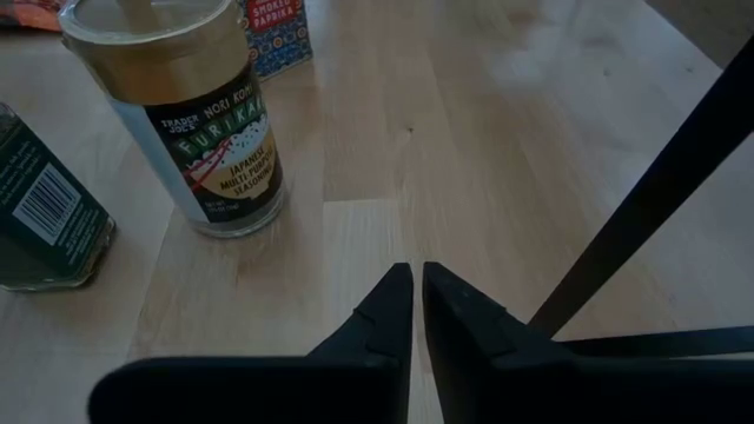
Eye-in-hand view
The camera is separated from the tan-lidded jar by 13.0 centimeters.
The fingertips would come level with the box at column 276, row 27 after a forward move of 22.2 centimeters.
To line the gripper up with the tan-lidded jar, it should move 8.5 centimeters to the left and 6.3 centimeters up.
In end-effector coordinates, the vertical delta from the gripper's pointing axis to the box at column 276, row 27 is 8.6 centimeters up.
